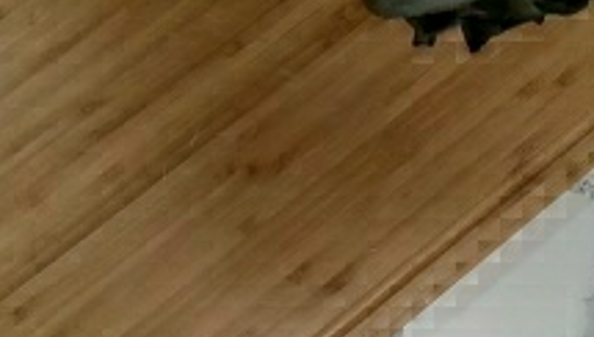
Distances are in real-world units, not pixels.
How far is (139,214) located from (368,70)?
14.0cm

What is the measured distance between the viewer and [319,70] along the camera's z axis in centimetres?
44.8

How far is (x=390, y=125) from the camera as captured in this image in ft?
1.45

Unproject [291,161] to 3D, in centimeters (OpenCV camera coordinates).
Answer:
(-0.3, -0.4, 43.8)

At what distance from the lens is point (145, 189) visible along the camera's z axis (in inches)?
17.26

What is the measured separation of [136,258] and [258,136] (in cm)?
8.8

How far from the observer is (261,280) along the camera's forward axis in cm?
42.6

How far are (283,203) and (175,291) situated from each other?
0.230ft

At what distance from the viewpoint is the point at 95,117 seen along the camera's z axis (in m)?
0.45

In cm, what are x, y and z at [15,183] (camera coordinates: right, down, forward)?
(-14.6, 0.8, 44.2)

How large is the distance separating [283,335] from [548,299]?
0.14 metres

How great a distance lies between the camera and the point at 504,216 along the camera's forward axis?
43.4 centimetres

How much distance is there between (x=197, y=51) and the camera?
1.490 feet

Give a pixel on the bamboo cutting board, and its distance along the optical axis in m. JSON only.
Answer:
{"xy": [230, 208], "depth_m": 0.434}

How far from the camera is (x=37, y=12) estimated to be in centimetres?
46.4
